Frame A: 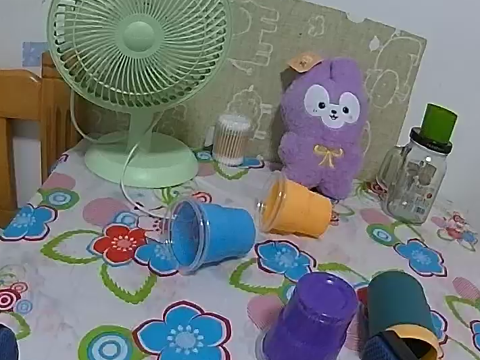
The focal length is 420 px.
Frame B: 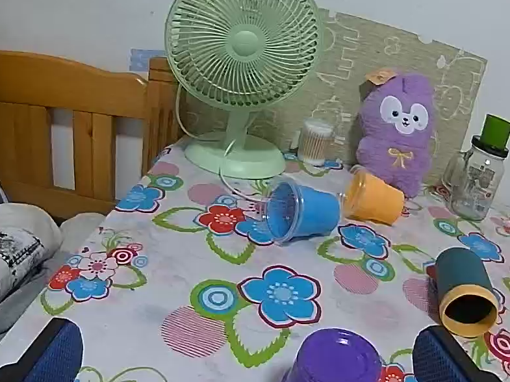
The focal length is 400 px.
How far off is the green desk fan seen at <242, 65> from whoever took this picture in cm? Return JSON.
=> {"answer_cm": 51.4}
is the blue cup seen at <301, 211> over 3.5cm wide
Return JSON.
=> {"answer": true}
